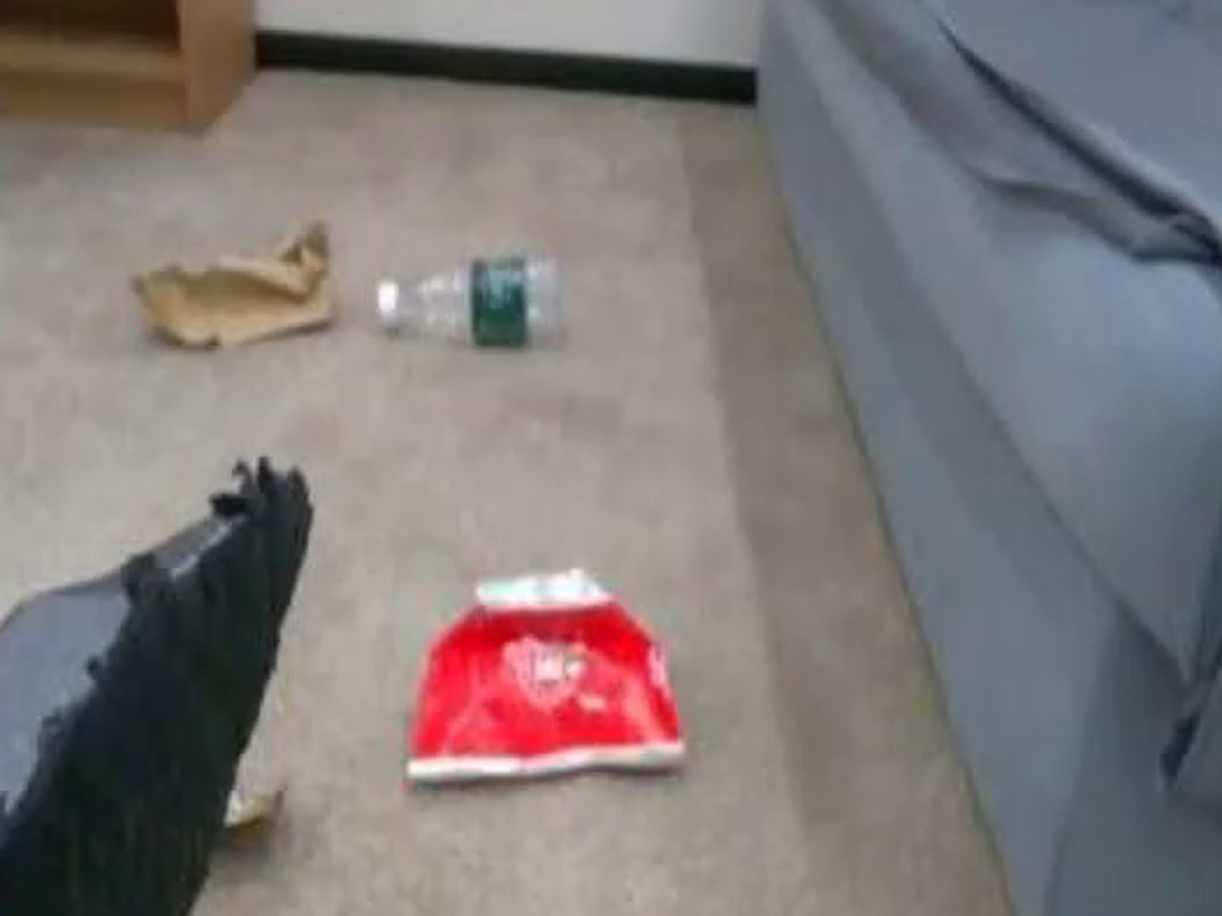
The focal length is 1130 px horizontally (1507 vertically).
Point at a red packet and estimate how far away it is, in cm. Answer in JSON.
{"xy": [550, 682], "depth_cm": 68.4}
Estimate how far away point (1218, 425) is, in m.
0.429
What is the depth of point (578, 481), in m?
0.945
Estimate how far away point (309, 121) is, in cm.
163.3
